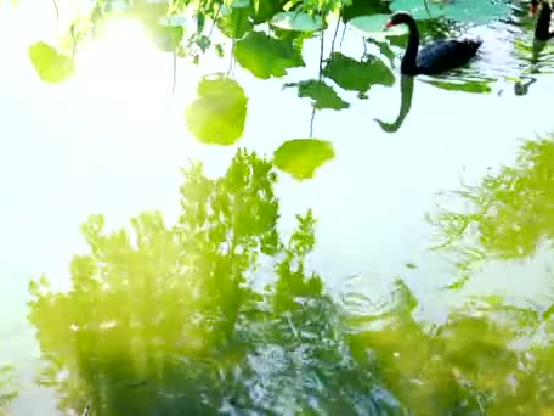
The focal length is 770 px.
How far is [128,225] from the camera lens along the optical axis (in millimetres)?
4180

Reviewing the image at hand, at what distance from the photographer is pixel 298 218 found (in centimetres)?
438

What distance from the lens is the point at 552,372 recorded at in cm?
341

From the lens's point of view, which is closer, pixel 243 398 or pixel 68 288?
pixel 243 398

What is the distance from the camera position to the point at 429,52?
6384 millimetres

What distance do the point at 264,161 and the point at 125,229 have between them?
111 cm

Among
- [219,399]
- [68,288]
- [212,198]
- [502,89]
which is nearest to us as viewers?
[219,399]

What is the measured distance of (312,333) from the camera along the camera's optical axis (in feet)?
11.6

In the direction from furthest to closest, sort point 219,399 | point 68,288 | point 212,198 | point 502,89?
point 502,89, point 212,198, point 68,288, point 219,399

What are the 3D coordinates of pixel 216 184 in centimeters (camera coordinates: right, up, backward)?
(-36, 14, -458)

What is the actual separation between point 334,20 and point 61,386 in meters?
4.81

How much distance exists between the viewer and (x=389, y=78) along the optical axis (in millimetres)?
6307

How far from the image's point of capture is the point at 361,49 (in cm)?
673

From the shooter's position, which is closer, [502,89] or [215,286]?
[215,286]

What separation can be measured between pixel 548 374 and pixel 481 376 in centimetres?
30

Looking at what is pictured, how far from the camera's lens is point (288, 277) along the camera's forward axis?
3895mm

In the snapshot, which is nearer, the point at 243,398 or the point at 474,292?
the point at 243,398

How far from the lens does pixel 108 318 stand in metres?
3.54

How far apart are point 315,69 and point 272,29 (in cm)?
100

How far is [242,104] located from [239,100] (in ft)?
0.16

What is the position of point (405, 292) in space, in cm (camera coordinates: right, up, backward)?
(64, -42, -386)

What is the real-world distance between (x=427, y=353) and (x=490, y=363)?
276 mm

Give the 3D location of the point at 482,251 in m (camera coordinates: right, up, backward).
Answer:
(1.11, -0.23, -4.19)
